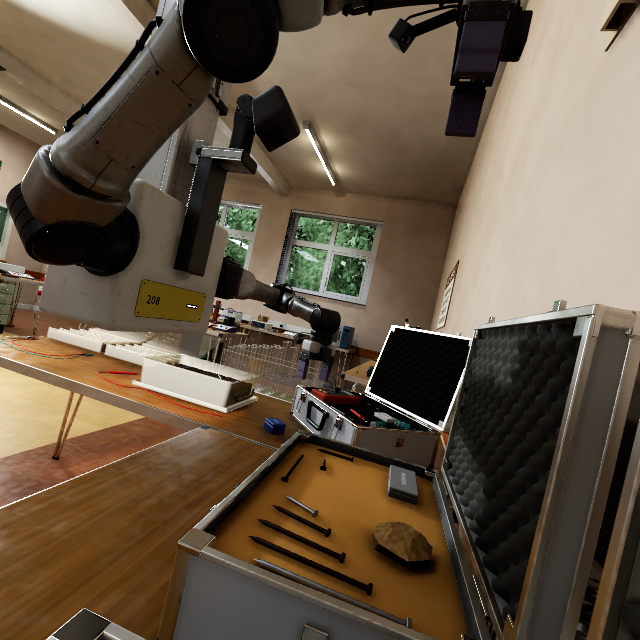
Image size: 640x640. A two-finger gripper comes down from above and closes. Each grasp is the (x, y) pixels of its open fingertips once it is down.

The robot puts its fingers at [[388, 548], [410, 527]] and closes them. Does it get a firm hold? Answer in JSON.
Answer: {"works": false, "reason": "finger_hits_object"}

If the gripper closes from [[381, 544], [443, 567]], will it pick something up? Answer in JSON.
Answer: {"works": false, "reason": "finger_hits_object"}

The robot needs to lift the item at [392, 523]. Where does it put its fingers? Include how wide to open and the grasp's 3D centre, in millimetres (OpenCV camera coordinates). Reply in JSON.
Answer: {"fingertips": [[368, 530], [432, 570]], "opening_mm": 90, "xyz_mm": [100, 293, 444]}

